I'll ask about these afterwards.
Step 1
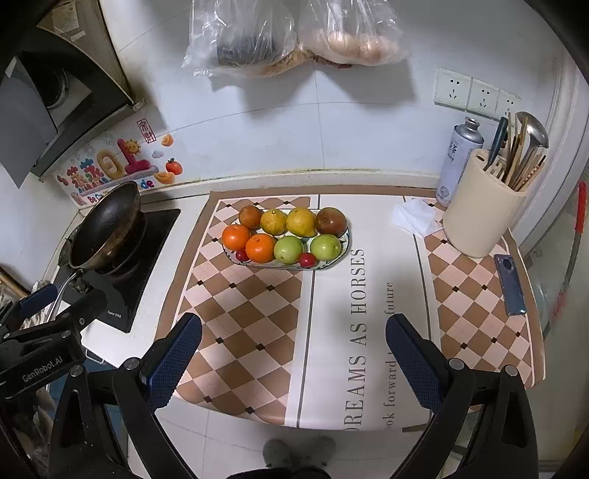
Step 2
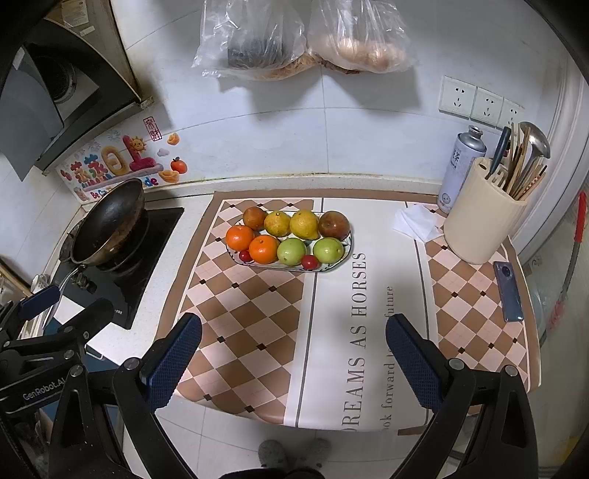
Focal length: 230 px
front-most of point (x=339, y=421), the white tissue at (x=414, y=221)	point (x=339, y=421)
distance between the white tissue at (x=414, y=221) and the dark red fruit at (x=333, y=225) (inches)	8.3
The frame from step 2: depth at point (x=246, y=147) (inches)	21.2
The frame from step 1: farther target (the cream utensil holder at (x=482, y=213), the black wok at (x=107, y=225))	black wok
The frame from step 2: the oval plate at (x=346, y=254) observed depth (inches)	17.4
